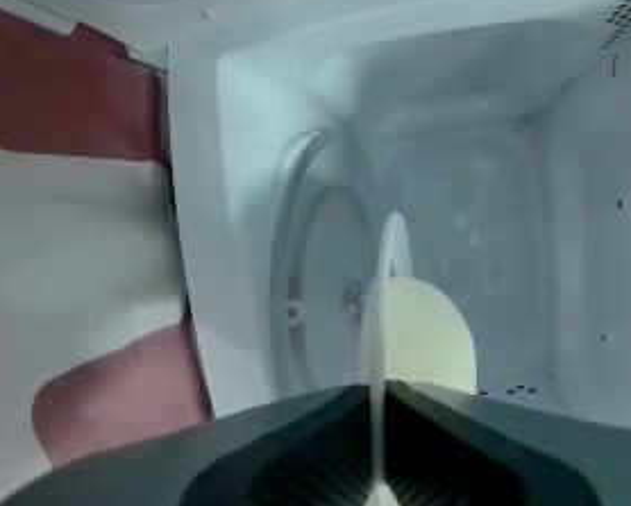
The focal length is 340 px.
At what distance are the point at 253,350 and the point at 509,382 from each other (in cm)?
30.7

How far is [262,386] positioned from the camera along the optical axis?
143 millimetres

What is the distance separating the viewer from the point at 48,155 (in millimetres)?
106

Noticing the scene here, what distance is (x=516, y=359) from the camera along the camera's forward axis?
32.8 centimetres

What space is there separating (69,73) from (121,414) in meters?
0.134

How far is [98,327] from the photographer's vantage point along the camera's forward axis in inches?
4.93

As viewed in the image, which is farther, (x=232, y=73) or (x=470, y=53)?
(x=470, y=53)

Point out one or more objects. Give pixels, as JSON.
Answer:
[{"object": "food", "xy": [432, 339]}, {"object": "plate", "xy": [382, 307]}]

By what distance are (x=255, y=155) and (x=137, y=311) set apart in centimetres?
8.4

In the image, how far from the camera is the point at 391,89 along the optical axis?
248mm

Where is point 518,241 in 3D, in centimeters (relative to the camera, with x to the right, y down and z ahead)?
(20.7, -0.8, 31.4)

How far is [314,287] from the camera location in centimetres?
19.0

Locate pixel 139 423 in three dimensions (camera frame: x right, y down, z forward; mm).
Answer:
(-76, 74, 138)

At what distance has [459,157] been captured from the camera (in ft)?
1.064

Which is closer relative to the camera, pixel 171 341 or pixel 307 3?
pixel 307 3

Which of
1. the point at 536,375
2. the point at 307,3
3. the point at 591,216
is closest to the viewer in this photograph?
the point at 307,3

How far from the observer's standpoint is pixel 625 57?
0.104m

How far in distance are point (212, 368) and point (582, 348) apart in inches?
11.37
